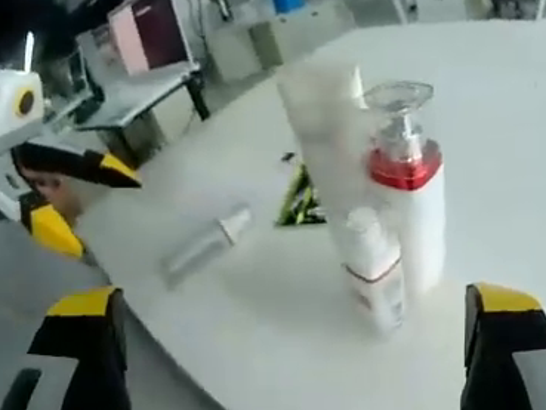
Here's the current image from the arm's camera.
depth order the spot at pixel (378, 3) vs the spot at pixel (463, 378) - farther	the spot at pixel (378, 3)
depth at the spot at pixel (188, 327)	29 cm
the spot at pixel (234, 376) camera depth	23 cm
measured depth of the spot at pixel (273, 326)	26 cm
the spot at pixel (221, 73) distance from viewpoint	367 cm
